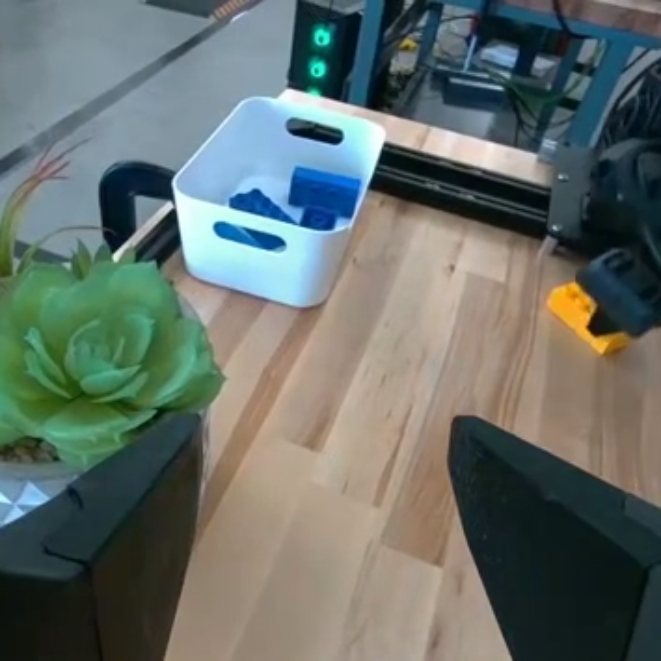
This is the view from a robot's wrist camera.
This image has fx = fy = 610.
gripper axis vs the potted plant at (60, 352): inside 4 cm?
No.

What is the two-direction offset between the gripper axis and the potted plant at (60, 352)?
9.4 cm to the left and 2.7 cm down.

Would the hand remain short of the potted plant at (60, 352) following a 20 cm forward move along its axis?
No.

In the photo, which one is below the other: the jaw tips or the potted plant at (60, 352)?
The jaw tips.

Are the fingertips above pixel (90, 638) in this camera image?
Yes.

